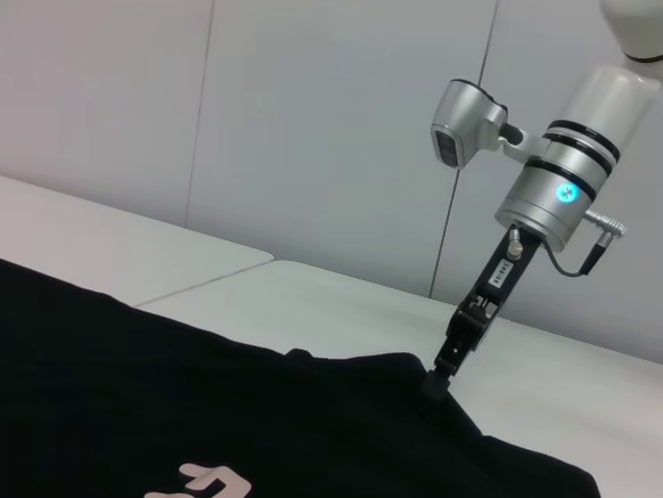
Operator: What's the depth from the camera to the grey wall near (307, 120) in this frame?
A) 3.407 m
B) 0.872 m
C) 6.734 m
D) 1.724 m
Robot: B
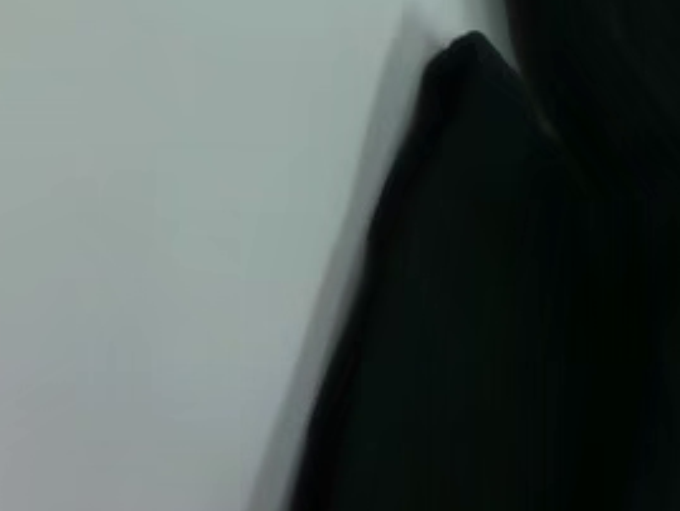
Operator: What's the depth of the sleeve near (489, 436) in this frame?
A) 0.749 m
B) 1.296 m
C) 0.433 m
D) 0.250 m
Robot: D
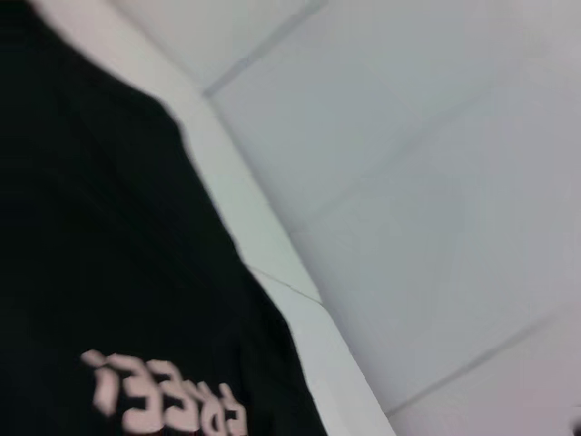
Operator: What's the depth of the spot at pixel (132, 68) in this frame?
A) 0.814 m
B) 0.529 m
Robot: A
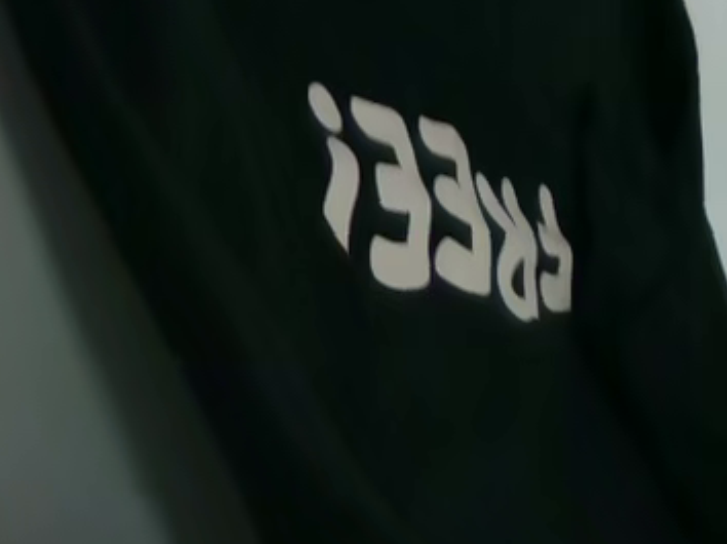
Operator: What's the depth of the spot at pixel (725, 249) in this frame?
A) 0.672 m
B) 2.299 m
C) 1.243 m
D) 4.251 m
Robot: A
